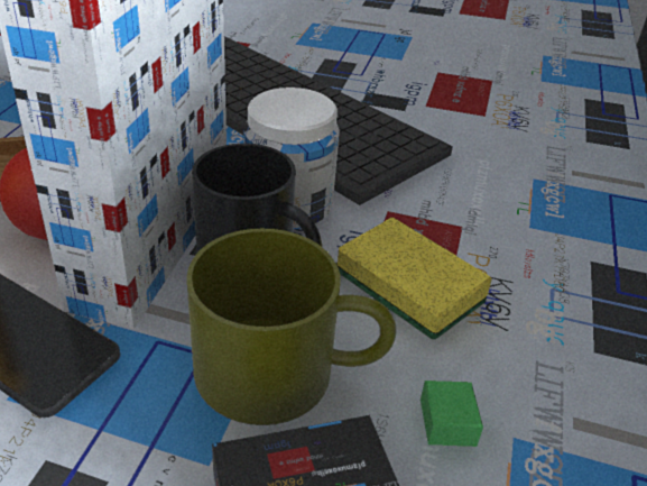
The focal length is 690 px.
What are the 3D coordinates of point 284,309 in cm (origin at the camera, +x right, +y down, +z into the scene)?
(-2.7, 4.6, 47.4)

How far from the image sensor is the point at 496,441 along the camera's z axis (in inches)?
16.65

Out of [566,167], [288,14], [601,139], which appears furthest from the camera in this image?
[288,14]

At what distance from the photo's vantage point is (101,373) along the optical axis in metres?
0.435

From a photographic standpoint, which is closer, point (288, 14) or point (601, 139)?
point (601, 139)

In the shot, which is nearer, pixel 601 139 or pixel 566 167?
pixel 566 167

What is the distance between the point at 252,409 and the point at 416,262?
0.567 feet

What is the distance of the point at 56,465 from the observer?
1.261 feet

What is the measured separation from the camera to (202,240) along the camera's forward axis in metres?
0.501

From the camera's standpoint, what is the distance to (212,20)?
19.56 inches

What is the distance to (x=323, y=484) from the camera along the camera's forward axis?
0.357 metres

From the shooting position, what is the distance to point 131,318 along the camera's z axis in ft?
1.520

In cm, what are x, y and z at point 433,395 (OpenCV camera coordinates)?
(6.5, 9.1, 42.0)

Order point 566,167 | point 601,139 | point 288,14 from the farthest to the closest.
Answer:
point 288,14 > point 601,139 > point 566,167

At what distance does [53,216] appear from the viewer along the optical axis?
42.3 cm

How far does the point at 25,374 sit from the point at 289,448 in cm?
18.0

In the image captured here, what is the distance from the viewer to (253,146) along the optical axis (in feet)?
1.698

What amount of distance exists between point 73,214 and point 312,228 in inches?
6.19

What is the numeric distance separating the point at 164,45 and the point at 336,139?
168mm

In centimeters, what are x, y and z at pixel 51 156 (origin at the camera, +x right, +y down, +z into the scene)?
(-16.1, -5.1, 39.4)

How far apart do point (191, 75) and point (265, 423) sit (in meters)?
0.243

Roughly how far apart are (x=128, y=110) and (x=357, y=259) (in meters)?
0.202
